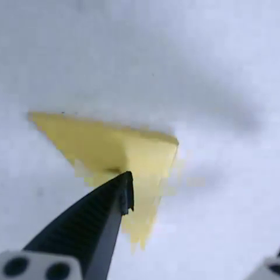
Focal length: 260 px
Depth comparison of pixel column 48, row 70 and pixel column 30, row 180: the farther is pixel column 30, row 180.
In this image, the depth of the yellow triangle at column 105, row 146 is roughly 139 mm.
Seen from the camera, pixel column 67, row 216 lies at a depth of 98 mm.
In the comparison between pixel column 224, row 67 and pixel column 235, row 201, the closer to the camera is pixel column 224, row 67.
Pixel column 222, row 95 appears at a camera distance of 129 mm.
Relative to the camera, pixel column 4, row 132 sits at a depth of 134 mm.
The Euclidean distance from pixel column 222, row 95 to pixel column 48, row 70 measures 84 mm.
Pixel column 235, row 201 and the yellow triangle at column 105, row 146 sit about 85 mm from each other.
